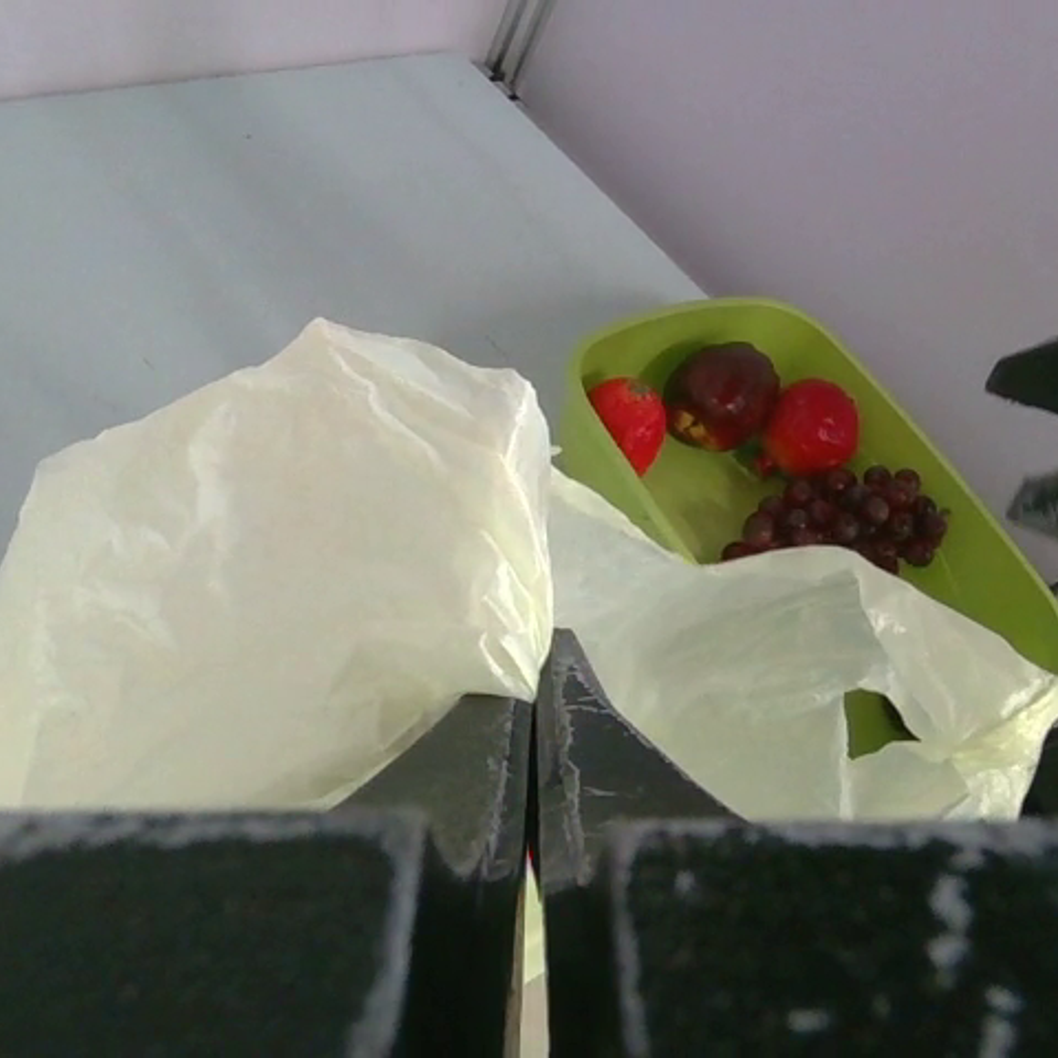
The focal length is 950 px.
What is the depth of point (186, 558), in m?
0.16
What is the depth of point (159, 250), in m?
0.61
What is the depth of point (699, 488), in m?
0.69
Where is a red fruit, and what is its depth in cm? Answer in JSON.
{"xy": [629, 408], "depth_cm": 61.6}
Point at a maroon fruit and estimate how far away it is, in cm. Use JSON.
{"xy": [719, 386], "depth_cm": 66.9}
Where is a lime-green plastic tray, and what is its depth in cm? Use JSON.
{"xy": [695, 497], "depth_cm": 68.3}
